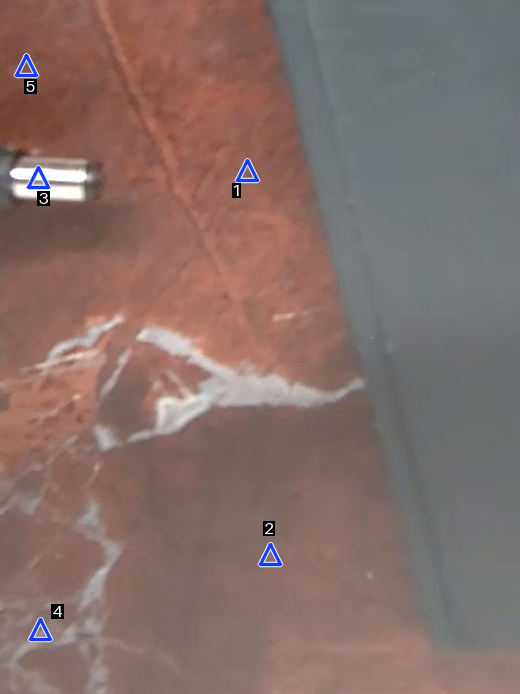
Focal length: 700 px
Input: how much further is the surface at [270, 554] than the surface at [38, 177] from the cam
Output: 5 centimeters
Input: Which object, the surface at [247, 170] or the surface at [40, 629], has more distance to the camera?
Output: the surface at [40, 629]
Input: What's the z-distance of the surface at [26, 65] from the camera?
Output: 9 centimeters
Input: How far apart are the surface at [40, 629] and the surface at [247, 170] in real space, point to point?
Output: 9 centimeters
